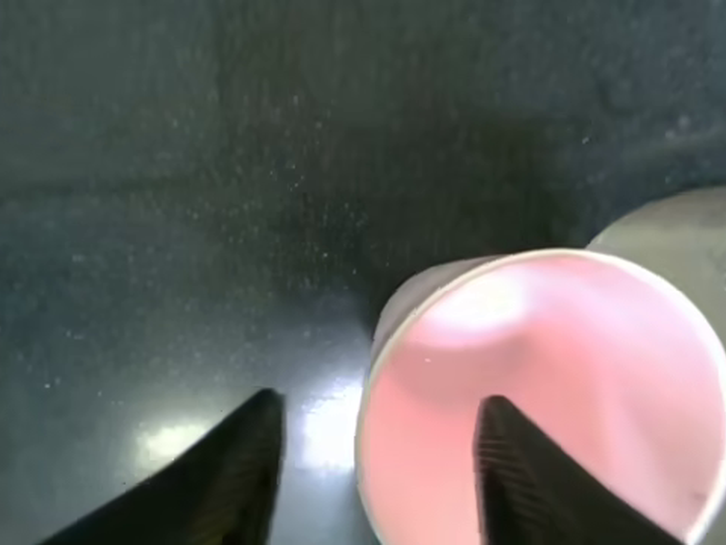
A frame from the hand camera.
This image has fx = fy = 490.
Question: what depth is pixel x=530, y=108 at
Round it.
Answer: Approximately 0.18m.

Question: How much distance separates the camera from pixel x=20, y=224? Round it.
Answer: Approximately 0.17m.

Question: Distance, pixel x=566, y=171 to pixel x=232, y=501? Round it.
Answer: Approximately 0.17m.

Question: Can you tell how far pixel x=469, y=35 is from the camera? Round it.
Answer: Approximately 0.18m.

